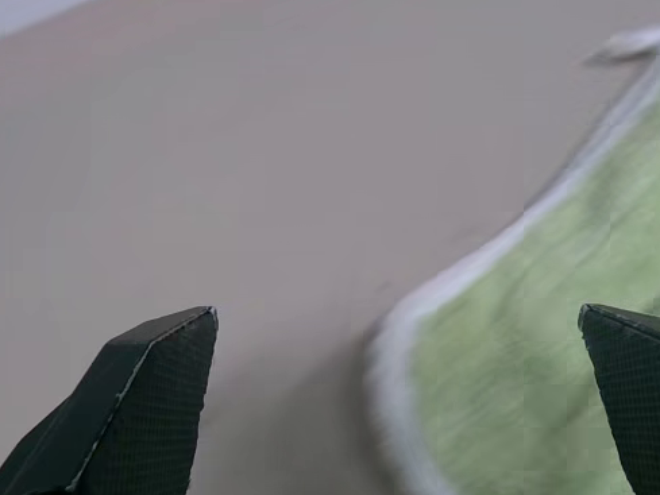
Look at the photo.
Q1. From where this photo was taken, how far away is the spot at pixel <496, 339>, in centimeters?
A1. 15.6 centimeters

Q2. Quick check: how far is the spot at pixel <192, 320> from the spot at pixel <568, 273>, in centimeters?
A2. 12.5 centimeters

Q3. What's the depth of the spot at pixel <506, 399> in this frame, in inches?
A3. 5.6 inches

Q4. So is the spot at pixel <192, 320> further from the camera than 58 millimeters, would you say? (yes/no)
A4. yes

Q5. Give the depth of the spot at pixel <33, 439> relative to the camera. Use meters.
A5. 0.062 meters

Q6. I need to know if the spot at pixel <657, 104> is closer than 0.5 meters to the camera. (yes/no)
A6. yes

